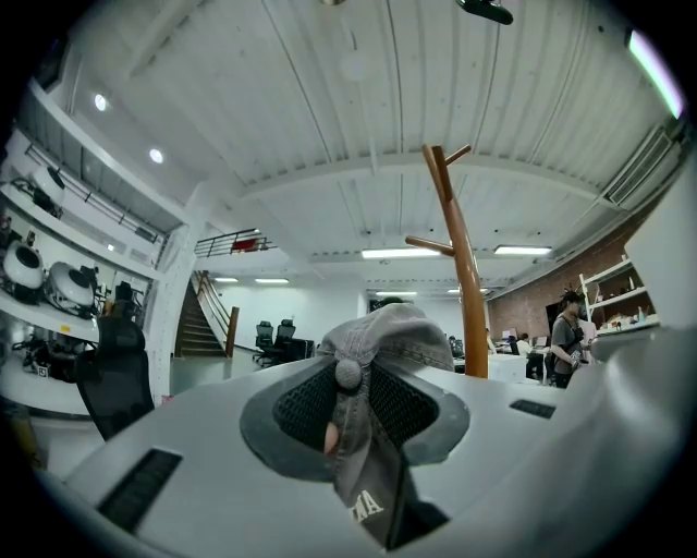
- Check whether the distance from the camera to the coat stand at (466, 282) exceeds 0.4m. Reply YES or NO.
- NO
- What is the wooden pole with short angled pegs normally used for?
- It is normally used for hanging up coats, hats and bags.
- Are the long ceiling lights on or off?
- Switched on
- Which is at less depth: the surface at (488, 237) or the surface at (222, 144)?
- the surface at (222, 144)
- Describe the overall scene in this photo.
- This is a wide fisheye view of a bright indoor workspace with a white ribbed ceiling. A grey fabric item is held up close at the front, with a wooden stand behind it. Shelves of equipment and a staircase are on the left, and a person stands near more shelves on the right.
